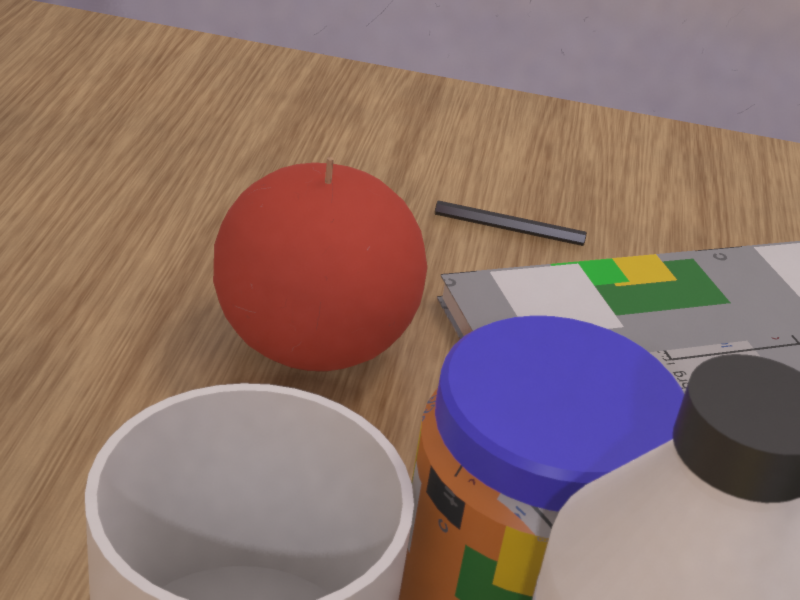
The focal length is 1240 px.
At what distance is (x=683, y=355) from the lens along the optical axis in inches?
20.08

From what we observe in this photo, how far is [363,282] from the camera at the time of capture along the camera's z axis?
45.1cm

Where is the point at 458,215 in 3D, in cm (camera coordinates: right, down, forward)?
(2.8, -4.1, 59.7)

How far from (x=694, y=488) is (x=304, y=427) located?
14.8 centimetres

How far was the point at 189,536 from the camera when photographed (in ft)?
1.28

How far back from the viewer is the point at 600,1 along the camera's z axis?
802 mm

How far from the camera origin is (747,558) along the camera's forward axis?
24.5 cm

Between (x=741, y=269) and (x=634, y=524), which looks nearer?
(x=634, y=524)

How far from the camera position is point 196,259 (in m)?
0.55

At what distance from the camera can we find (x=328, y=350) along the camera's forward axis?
462mm

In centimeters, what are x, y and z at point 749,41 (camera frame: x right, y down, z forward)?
(22.6, -16.7, 79.9)

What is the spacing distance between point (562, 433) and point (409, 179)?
0.32 metres

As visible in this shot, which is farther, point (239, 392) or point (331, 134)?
point (331, 134)

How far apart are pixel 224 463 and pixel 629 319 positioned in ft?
0.71

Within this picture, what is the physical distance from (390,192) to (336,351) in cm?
6.6

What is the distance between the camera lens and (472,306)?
0.52 metres

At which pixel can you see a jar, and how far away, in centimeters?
(523, 448), 31.8 centimeters

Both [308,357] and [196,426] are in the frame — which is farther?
[308,357]
